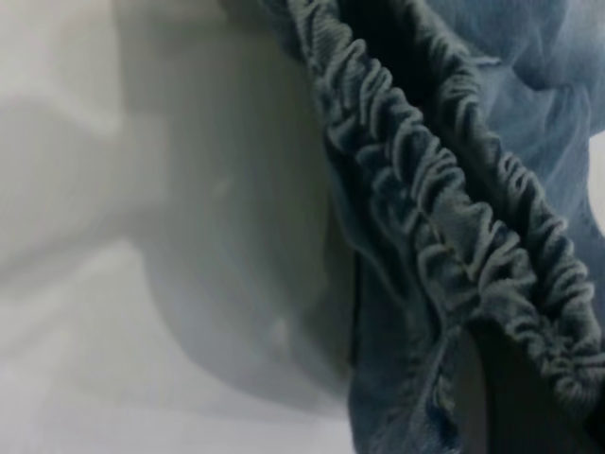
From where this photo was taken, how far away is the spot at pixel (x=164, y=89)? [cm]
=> 19.4 centimetres
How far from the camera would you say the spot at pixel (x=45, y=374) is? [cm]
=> 19.1 centimetres
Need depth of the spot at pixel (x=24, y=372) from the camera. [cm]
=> 18.5 centimetres
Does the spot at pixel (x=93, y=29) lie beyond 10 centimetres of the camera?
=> Yes
